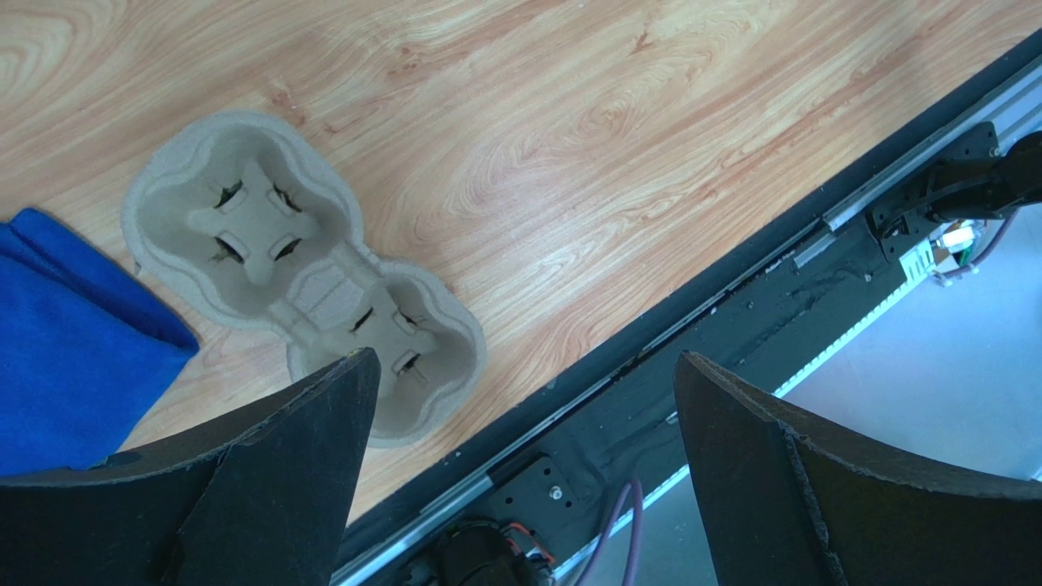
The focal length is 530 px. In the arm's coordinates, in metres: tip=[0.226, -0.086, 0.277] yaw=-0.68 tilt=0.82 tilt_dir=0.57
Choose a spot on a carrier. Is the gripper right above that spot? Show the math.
Carrier: pixel (294, 268)
Where the gripper would land: (431, 296)
Gap right in the picture ~ -0.079 m
Gap up in the picture ~ 0.016 m
Picture right, in the arm's axes = (cos(yaw), sin(yaw)) = (cos(-0.68), sin(-0.68)) = (0.778, -0.629)
Picture up, in the arm's axes = (-sin(yaw), cos(yaw)) = (0.629, 0.778)
Move = gap right * picture right + gap up * picture up = -0.079 * (0.778, -0.629) + 0.016 * (0.629, 0.778) = (-0.051, 0.062) m
New position = tip + move = (0.226, -0.086) + (-0.051, 0.062) = (0.175, -0.024) m
Distance to move = sqrt((-0.051)**2 + 0.062**2) = 0.080 m
Lined up (within 0.02 m)? 0.080 >= 0.02, so no
